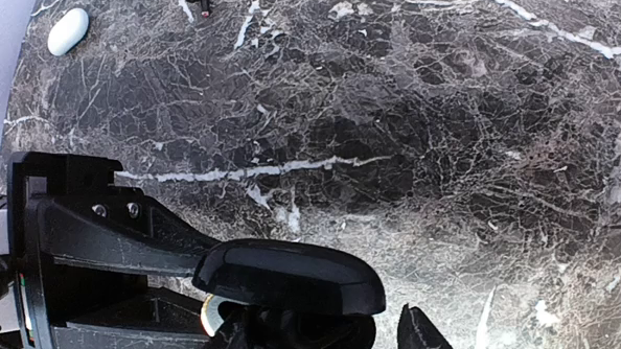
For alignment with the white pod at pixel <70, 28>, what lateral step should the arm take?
27.0 cm to the left
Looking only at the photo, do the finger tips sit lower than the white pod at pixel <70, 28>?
yes
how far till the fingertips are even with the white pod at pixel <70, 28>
26.0 cm
